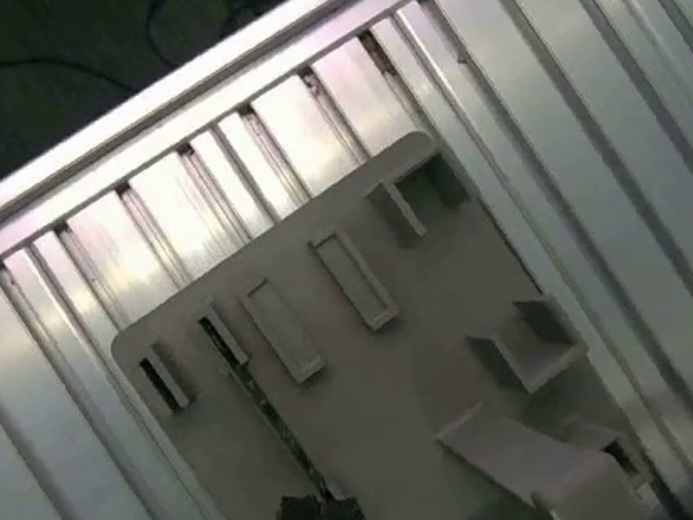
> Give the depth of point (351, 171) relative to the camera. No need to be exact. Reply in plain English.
From the lens, point (351, 171) is about 36 cm away.
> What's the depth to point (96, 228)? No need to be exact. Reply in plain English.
From the viewpoint of this photo, point (96, 228) is 35 cm away.
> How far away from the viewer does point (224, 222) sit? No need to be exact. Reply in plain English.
The scene depth at point (224, 222) is 36 cm.
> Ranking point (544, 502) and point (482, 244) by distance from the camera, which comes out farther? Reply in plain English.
As for point (544, 502) and point (482, 244), the farther away is point (482, 244).
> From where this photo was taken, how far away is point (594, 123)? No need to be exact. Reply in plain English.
Point (594, 123) lies at roughly 39 cm from the camera.
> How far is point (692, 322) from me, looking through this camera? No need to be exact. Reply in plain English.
The distance between the lens and point (692, 322) is 39 cm.
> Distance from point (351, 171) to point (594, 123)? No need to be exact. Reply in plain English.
Point (594, 123) and point (351, 171) sit about 14 cm from each other.
